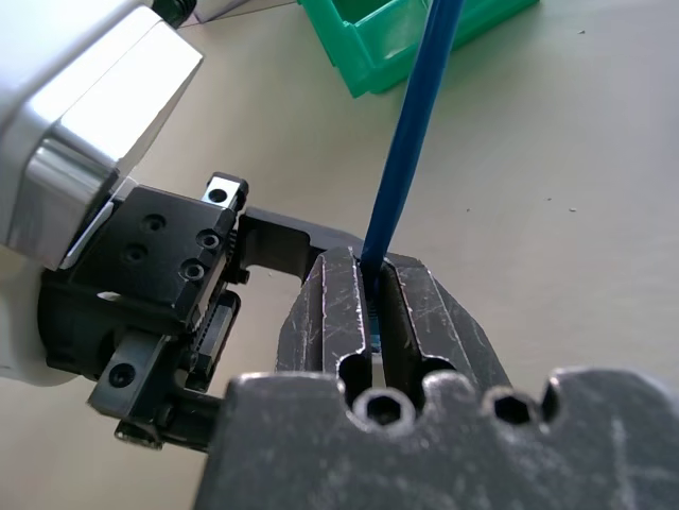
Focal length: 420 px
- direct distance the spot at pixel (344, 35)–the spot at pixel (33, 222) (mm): 163
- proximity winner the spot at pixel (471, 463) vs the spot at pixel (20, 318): spot at pixel (471, 463)
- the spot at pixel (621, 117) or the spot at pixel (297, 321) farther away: spot at pixel (621, 117)
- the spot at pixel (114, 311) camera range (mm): 100
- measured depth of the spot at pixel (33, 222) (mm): 62
